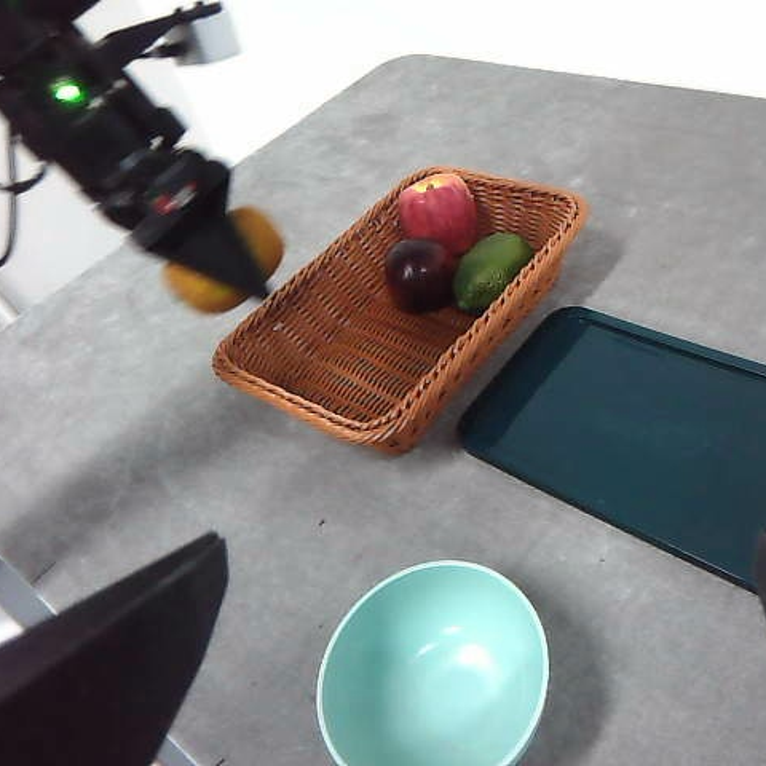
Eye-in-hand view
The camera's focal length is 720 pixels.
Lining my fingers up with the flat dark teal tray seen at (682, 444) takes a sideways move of 13.0 cm right.
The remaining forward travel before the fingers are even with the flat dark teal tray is 33.5 cm.
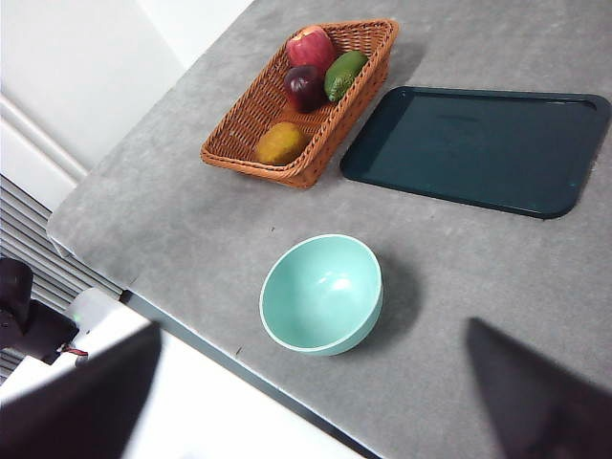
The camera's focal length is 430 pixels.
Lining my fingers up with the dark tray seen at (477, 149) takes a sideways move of 18.2 cm right.
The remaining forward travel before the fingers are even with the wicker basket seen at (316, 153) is 40.4 cm.
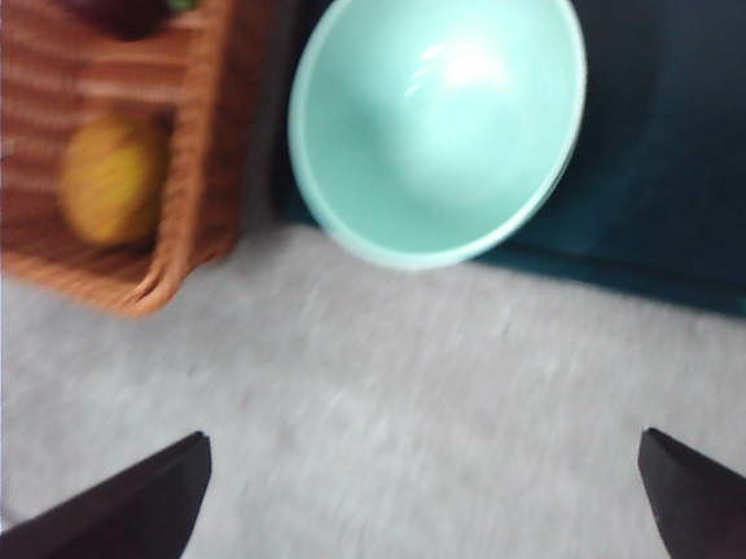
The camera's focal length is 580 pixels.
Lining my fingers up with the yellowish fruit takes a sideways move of 16.2 cm left.
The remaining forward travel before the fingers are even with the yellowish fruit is 20.7 cm.
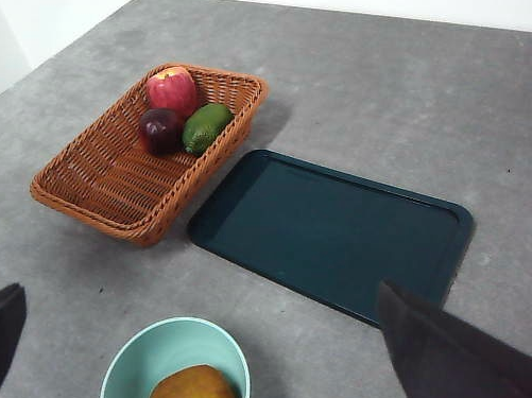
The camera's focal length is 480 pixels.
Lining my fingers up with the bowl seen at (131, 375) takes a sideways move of 6.1 cm left.
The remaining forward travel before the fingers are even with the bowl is 22.6 cm.
